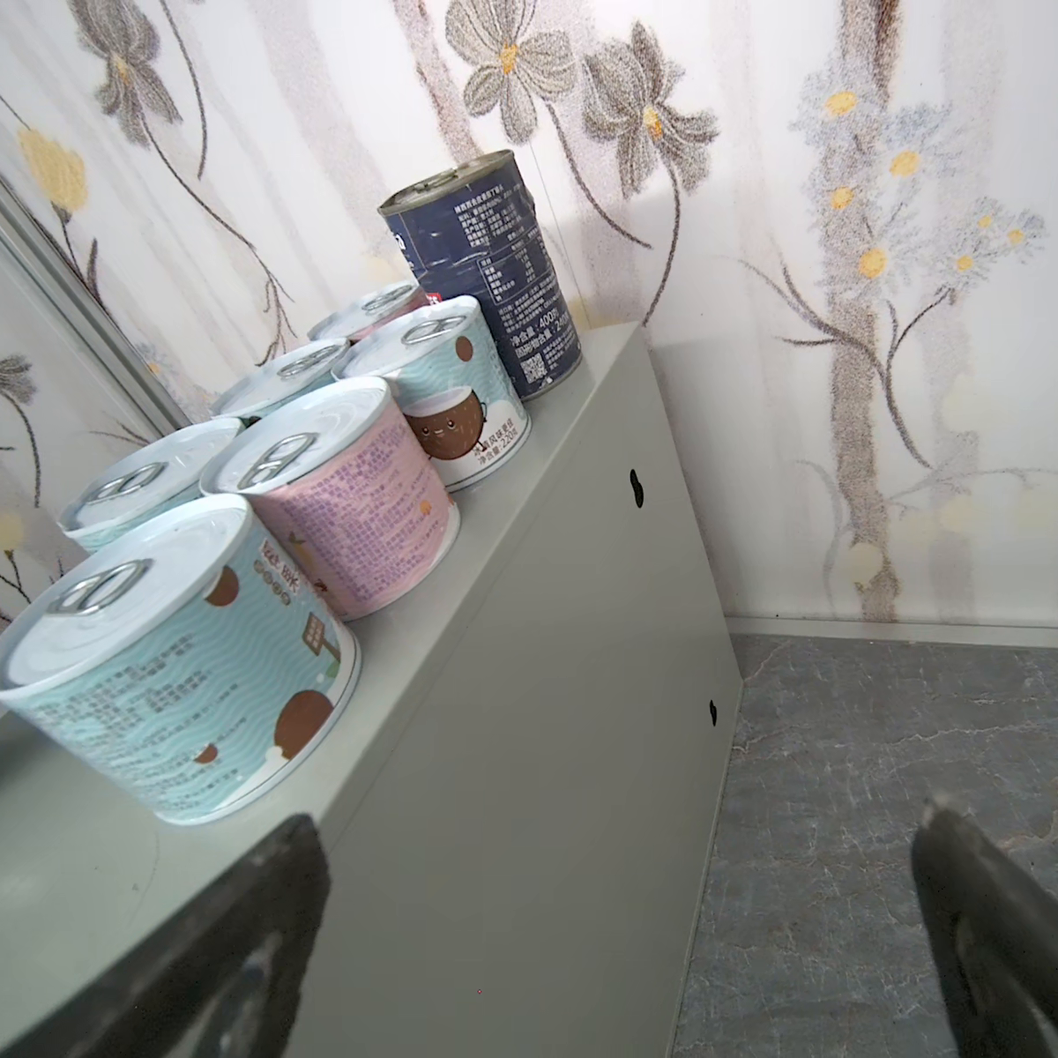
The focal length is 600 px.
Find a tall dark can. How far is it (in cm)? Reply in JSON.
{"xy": [464, 218], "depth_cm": 28.7}
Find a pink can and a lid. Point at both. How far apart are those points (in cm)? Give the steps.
Pink can: pixel (334, 475), depth ≈ 20.7 cm
Lid: pixel (328, 416), depth ≈ 23.5 cm
Gap across the image ≈ 2.8 cm
Depth gap = 23.5 − 20.7 = 2.8 cm
Total distance = √(gap across the image² + depth gap²) = √(2.8² + 2.8²) = 4.0 cm
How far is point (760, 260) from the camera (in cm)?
45.4
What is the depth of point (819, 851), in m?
0.446
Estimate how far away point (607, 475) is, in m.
0.331
